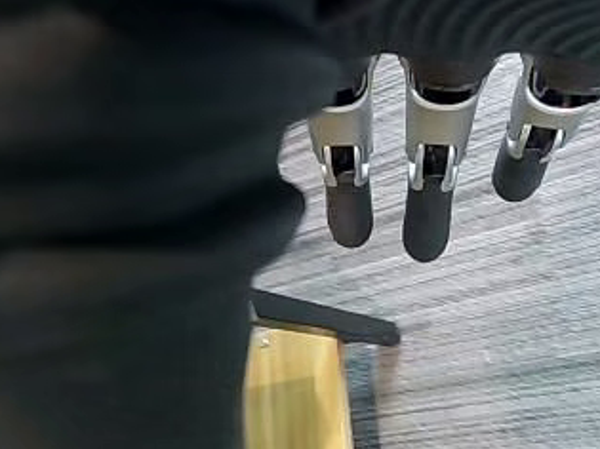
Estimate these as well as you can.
- Give me the range from the camera to pixel (587, 233). Answer in a sentence.
- Seen from the camera, pixel (587, 233) lies at a depth of 0.54 meters.
- Of pixel (564, 231) and pixel (416, 265), which sits deeper in the scene? Answer in a sentence.
- Out of pixel (564, 231) and pixel (416, 265), the one further from the camera is pixel (416, 265).
- How far away from the viewer does pixel (568, 373) sit? Answer in a sentence.
- The estimated depth of pixel (568, 373) from the camera is 0.53 meters.
- What's the straight distance from pixel (568, 373) over to pixel (416, 265)? Tell me briefly.
- The distance of pixel (568, 373) from pixel (416, 265) is about 0.20 meters.
- Give me the depth of pixel (311, 390). Tell me briefly.
- Pixel (311, 390) has a depth from the camera of 0.57 meters.
- Pixel (593, 318) — depth? Tell me briefly.
- The depth at pixel (593, 318) is 0.52 meters.
